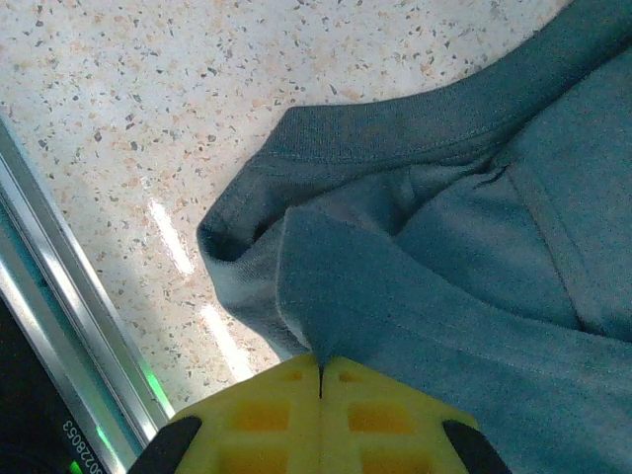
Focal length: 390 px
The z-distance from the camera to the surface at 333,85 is 16 cm.
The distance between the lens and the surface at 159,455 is 5 cm.
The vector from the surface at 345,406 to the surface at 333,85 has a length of 13 cm.
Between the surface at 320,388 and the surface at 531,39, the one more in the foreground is the surface at 320,388.
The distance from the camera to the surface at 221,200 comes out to 16 cm.
